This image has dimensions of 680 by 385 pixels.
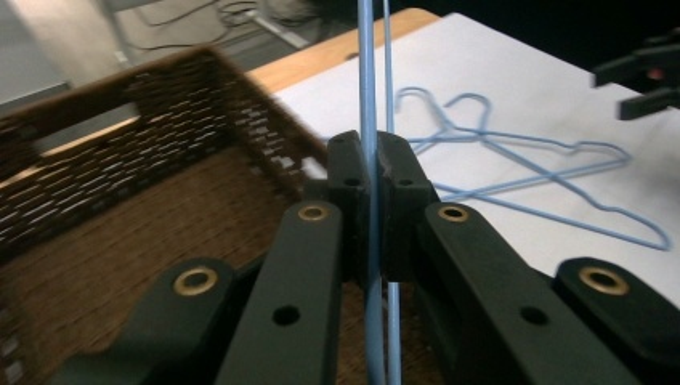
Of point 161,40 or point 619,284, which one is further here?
point 161,40

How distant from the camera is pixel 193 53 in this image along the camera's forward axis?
330 millimetres

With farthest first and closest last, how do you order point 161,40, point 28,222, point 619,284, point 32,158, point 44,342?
point 161,40 > point 28,222 > point 32,158 > point 44,342 > point 619,284

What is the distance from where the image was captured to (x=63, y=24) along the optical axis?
1861 mm

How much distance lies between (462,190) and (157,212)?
325 millimetres

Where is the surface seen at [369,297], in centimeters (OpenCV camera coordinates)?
(0.9, 2.9, 9.6)

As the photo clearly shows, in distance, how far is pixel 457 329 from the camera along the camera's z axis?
7.1cm

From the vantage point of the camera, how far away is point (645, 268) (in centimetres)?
33.6

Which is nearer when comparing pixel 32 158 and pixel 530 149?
pixel 32 158

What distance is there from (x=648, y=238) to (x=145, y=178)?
53.6 cm

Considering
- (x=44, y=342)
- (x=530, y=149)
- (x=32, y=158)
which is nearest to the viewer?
(x=44, y=342)

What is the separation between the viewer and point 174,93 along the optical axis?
13.49 inches

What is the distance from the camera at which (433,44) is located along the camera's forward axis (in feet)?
1.987

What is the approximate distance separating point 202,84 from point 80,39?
1.965 m

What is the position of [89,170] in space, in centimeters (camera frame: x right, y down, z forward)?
(-23.8, -2.0, 32.9)

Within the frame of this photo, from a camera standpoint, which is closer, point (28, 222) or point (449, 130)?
point (28, 222)

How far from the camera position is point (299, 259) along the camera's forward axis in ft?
0.216

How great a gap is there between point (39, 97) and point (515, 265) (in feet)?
5.990

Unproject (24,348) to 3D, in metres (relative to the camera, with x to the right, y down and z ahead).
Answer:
(-0.238, 0.120, 0.263)

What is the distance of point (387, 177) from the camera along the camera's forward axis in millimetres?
92

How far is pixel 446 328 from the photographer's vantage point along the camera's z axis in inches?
2.88

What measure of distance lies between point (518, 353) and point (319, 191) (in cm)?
6.2

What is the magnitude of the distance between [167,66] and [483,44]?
0.528 m
